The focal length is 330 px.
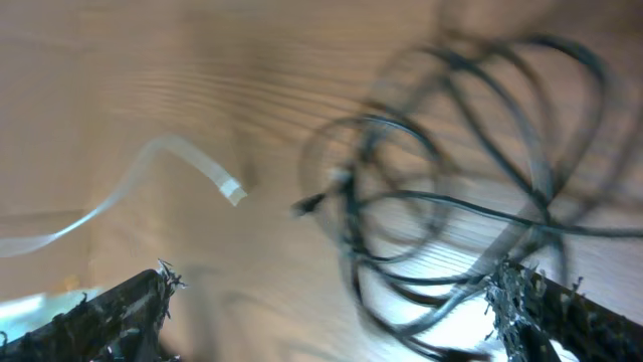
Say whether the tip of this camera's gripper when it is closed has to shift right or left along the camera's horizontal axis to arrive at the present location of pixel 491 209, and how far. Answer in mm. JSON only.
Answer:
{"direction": "right", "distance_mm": 112}

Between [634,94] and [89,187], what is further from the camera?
[89,187]

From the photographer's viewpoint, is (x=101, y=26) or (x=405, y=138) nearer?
(x=405, y=138)

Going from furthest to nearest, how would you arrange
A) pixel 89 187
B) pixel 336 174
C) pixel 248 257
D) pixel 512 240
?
1. pixel 89 187
2. pixel 248 257
3. pixel 336 174
4. pixel 512 240

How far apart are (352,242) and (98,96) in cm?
73.0

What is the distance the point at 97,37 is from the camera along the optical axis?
71.6 cm

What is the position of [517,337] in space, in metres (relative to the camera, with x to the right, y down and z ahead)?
(0.051, 0.040, 0.083)

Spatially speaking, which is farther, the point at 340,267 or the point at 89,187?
the point at 89,187

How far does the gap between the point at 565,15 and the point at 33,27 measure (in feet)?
2.962

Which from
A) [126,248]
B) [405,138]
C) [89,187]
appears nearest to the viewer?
[405,138]

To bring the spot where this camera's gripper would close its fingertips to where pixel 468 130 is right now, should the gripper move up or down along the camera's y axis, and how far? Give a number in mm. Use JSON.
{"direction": "up", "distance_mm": 67}

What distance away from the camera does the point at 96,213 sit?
0.778 meters

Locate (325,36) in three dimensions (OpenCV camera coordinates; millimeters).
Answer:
(6, -128, 292)

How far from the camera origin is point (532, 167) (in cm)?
19.3

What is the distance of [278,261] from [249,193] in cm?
8.5

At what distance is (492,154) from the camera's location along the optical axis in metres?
0.207

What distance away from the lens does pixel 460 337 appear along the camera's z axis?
0.226 meters

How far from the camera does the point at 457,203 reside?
223mm

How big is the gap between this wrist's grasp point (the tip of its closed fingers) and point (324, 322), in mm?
238

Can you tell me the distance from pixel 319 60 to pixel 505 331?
26.2cm

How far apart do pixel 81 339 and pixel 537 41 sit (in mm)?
242

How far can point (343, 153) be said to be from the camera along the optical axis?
0.286 meters

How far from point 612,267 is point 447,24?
0.174m

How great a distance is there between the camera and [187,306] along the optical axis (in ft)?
1.625

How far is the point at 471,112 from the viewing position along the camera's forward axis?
0.214 meters

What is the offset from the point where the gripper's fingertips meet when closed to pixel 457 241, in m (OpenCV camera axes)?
(0.096, 0.008, 0.129)

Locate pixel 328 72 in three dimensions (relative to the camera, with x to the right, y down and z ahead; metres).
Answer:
(0.008, -0.095, 0.292)
